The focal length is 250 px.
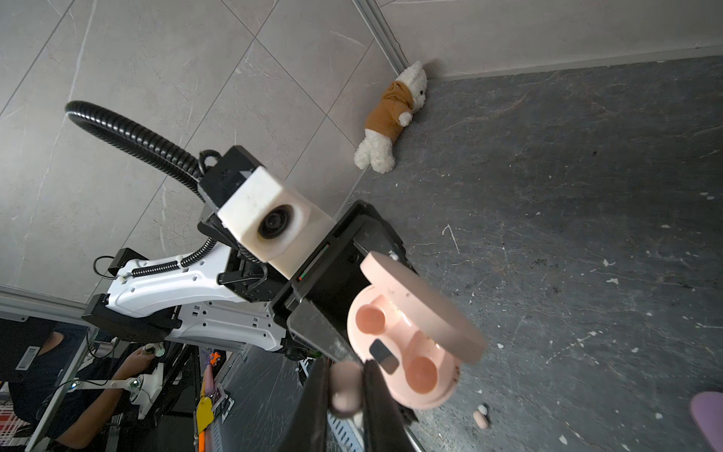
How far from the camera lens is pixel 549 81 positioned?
52.5 centimetres

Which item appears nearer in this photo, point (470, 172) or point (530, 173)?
point (530, 173)

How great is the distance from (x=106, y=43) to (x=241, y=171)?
639 mm

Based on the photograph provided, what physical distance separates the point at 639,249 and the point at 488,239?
0.184 meters

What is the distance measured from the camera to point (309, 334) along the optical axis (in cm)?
14.6

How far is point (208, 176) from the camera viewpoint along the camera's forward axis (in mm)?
127

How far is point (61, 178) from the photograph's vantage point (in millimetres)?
522

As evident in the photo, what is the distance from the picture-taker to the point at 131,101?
0.539m

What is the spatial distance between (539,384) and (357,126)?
2.451ft

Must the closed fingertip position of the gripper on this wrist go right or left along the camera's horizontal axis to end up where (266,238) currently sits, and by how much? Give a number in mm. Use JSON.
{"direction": "left", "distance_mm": 37}

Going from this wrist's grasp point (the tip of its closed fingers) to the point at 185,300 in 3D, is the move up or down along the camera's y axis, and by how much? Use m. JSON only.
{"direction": "down", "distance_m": 0.041}

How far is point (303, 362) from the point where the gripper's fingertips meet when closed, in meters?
0.617

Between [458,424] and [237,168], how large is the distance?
0.465 meters

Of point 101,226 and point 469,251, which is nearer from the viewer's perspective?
point 469,251

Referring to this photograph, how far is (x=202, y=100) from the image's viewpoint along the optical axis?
0.601 metres

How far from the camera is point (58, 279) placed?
0.571m

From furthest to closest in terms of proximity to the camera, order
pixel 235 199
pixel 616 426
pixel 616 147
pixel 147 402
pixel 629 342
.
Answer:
pixel 147 402 > pixel 616 147 > pixel 629 342 > pixel 616 426 > pixel 235 199

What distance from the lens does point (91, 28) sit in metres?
0.478

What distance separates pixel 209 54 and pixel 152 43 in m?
0.105

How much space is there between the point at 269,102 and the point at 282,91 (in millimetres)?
47

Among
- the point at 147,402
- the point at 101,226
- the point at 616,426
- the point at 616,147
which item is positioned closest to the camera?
the point at 616,426

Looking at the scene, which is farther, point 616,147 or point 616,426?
point 616,147

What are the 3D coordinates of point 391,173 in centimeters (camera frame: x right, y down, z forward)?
(13.1, -14.5, 73.0)

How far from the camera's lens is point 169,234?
2.152ft

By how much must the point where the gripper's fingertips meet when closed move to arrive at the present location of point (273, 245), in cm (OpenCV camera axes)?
(-3.5, -4.2, 3.3)

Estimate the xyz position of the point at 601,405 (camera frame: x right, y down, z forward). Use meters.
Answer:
(0.308, 0.201, 0.305)

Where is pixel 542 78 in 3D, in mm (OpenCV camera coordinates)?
(418, -295, 538)
